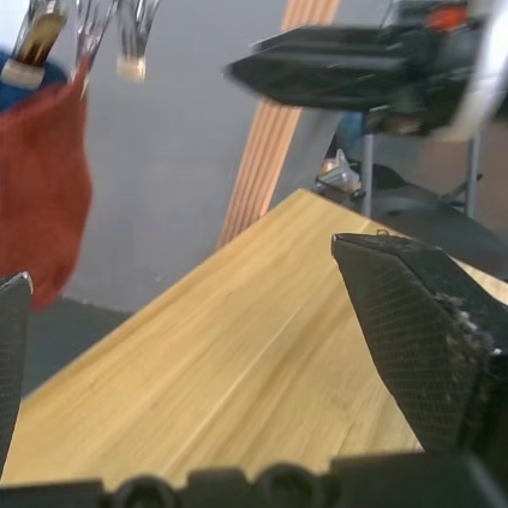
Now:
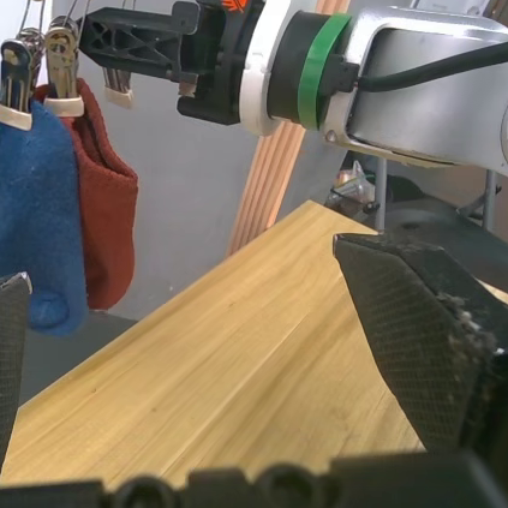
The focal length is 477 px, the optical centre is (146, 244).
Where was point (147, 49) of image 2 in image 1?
moved
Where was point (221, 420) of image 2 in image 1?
[223, 414]
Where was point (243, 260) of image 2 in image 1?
[237, 249]
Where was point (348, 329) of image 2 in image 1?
[346, 317]
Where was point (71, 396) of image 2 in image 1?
[68, 393]
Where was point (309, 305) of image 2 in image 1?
[305, 294]
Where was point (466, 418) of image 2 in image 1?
on the gripper
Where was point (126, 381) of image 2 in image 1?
[125, 375]
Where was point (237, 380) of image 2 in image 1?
[237, 372]
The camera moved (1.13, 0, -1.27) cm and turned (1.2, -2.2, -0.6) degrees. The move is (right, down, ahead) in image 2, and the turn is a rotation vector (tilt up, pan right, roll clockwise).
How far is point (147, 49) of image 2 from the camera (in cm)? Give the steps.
Same point in image 1: it moved, so can't triangulate
Depth ≈ 21.4 cm
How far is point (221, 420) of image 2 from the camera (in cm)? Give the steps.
Same point in image 1: (223, 414)
Lens distortion: small
Without the rotation = (223, 414) rotated by (-1.2, 2.2, 0.6) degrees = (241, 427)
Shift in x = 241 - 221 = 20 px
Pixels from centre = 241 - 146 = 95 px
Depth = (focal length · move right - pixels from centre · move ahead) / shift = (477 · 1.13 - 95 · (-1.27)) / 20 = (539.01 - (-120.65)) / 20 = 659.66 / 20 = 33.0 cm
